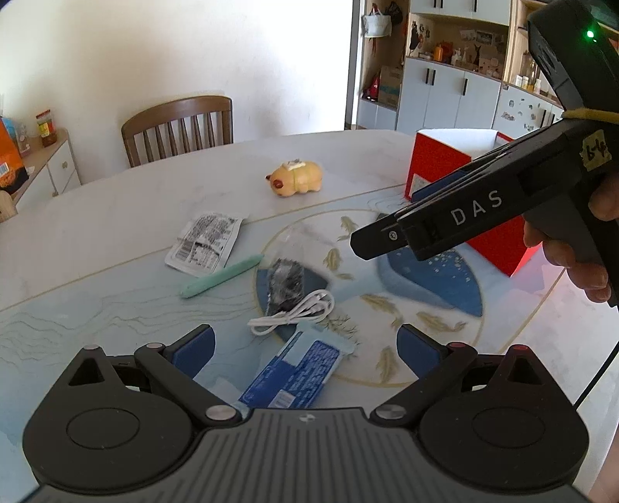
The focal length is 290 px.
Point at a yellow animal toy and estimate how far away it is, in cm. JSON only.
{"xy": [293, 177], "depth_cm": 37.6}
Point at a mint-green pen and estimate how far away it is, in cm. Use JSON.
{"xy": [198, 285], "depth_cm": 26.3}
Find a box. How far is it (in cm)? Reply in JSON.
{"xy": [390, 76], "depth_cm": 229.9}
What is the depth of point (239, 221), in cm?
33.2
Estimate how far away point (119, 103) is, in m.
0.82
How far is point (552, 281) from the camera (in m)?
0.29
